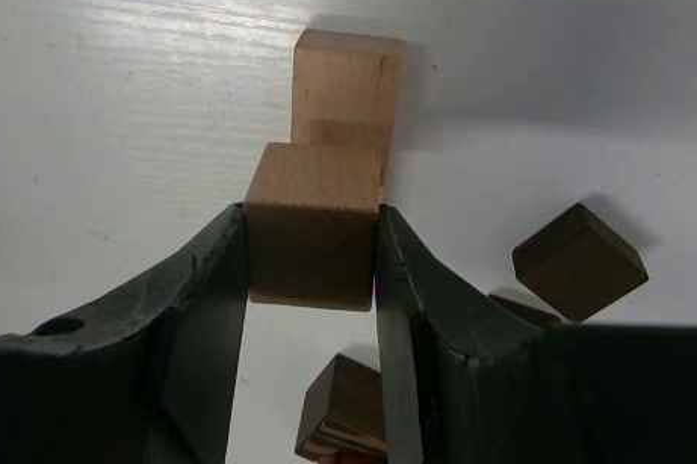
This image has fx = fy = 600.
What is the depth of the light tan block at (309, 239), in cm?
14.6
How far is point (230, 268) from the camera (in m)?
0.119
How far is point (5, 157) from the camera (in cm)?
21.4
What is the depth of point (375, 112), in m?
0.169
